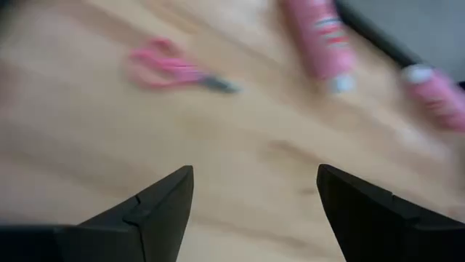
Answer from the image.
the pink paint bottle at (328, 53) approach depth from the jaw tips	22.2 cm
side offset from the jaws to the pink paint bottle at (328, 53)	11.0 cm to the right
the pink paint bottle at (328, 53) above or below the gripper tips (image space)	above
